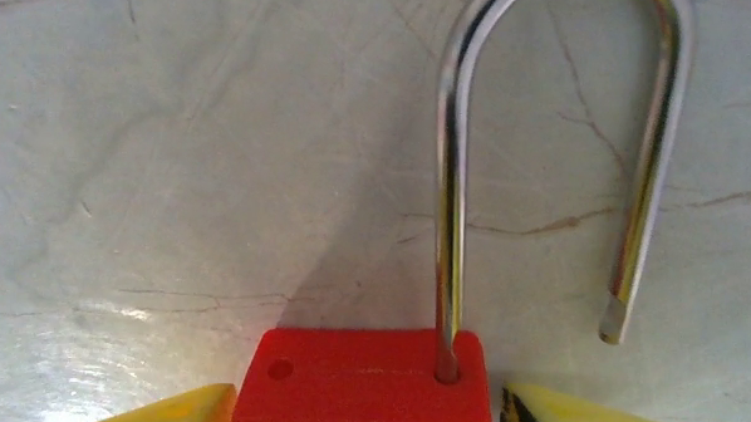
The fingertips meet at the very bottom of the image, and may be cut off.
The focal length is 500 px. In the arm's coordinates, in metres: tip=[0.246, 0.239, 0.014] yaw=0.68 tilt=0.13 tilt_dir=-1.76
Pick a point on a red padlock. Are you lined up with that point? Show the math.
Red padlock: at (362, 411)
Spot straight below the gripper: (369, 410)
Offset right in the image ≈ 0.000 m
Offset up in the image ≈ 0.016 m
Image right, in the arm's axes = (cos(yaw), sin(yaw)) = (cos(0.68), sin(0.68)) = (0.778, 0.629)
Image up, in the arm's axes = (-sin(yaw), cos(yaw)) = (-0.629, 0.778)
Move = offset right × image right + offset up × image up = 0.000 × (0.778, 0.629) + 0.016 × (-0.629, 0.778) = (-0.010, 0.012) m
New position = tip + move = (0.246, 0.239) + (-0.010, 0.012) = (0.236, 0.251) m
Distance to move = √((-0.010)² + 0.012²) = 0.016 m
Lined up (within 0.02 m)? 0.016 < 0.02, so yes
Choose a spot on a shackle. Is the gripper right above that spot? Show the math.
Shackle: at (445, 172)
Spot straight below the gripper: (369, 410)
Offset right in the image ≈ 0.011 m
Offset up in the image ≈ 0.049 m
Image right, in the arm's axes = (cos(yaw), sin(yaw)) = (cos(0.68), sin(0.68)) = (0.778, 0.629)
Image up, in the arm's axes = (-sin(yaw), cos(yaw)) = (-0.629, 0.778)
Move = offset right × image right + offset up × image up = 0.011 × (0.778, 0.629) + 0.049 × (-0.629, 0.778) = (-0.022, 0.045) m
New position = tip + move = (0.246, 0.239) + (-0.022, 0.045) = (0.224, 0.284) m
Distance to move = √((-0.022)² + 0.045²) = 0.050 m
Lined up (within 0.02 m)? 0.050 ≥ 0.02, so no
